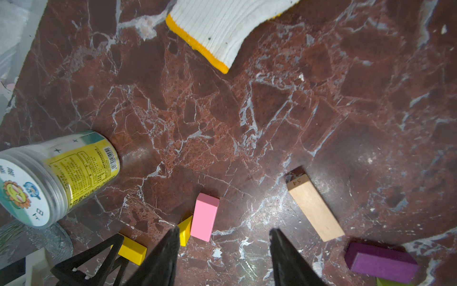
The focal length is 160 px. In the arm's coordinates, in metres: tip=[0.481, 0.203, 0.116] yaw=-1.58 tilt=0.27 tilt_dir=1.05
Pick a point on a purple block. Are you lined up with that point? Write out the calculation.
Purple block: pixel (380, 262)
Where the gripper would land: (245, 158)
Offset right in the image ~ 0.157 m
Offset up in the image ~ -0.098 m
Image right, in the arm's axes = (cos(yaw), sin(yaw)) = (cos(-1.58), sin(-1.58)) = (-0.009, -1.000)
Image up, in the arm's axes = (-sin(yaw), cos(yaw)) = (1.000, -0.009)
Move = offset right * image right + offset up * image up = 0.157 * (-0.009, -1.000) + (-0.098) * (1.000, -0.009) = (-0.099, -0.156) m
Goal = tip + move = (0.481, 0.203) + (-0.099, -0.156) = (0.382, 0.047) m
Length of the move = sqrt((-0.099)**2 + (-0.156)**2) = 0.185 m
Lined up (within 0.02 m)? 0.185 >= 0.02, so no
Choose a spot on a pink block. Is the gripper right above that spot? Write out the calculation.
Pink block: pixel (207, 204)
Where the gripper would land: (245, 158)
Offset right in the image ~ -0.044 m
Offset up in the image ~ -0.056 m
Image right, in the arm's axes = (cos(yaw), sin(yaw)) = (cos(-1.58), sin(-1.58)) = (-0.009, -1.000)
Image up, in the arm's axes = (-sin(yaw), cos(yaw)) = (1.000, -0.009)
Move = offset right * image right + offset up * image up = -0.044 * (-0.009, -1.000) + (-0.056) * (1.000, -0.009) = (-0.056, 0.045) m
Goal = tip + move = (0.481, 0.203) + (-0.056, 0.045) = (0.425, 0.248) m
Length of the move = sqrt((-0.056)**2 + 0.045**2) = 0.072 m
Lined up (within 0.02 m)? 0.072 >= 0.02, so no
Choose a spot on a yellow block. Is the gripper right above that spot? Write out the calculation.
Yellow block: pixel (184, 225)
Where the gripper would land: (245, 158)
Offset right in the image ~ -0.077 m
Offset up in the image ~ -0.094 m
Image right, in the arm's axes = (cos(yaw), sin(yaw)) = (cos(-1.58), sin(-1.58)) = (-0.009, -1.000)
Image up, in the arm's axes = (-sin(yaw), cos(yaw)) = (1.000, -0.009)
Move = offset right * image right + offset up * image up = -0.077 * (-0.009, -1.000) + (-0.094) * (1.000, -0.009) = (-0.093, 0.078) m
Goal = tip + move = (0.481, 0.203) + (-0.093, 0.078) = (0.388, 0.281) m
Length of the move = sqrt((-0.093)**2 + 0.078**2) = 0.121 m
Lined up (within 0.02 m)? 0.121 >= 0.02, so no
